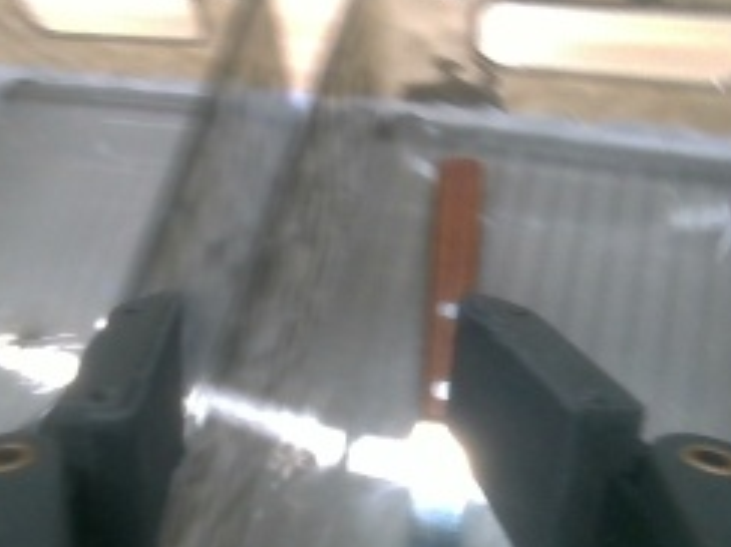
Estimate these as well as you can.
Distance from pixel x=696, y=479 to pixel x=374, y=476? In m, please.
0.152 m
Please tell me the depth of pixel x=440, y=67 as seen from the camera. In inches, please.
9.9 in
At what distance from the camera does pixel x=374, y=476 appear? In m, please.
0.210 m
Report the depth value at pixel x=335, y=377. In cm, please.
22.6 cm
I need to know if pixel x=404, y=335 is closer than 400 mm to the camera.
yes
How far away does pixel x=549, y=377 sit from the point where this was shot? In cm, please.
7.9 cm
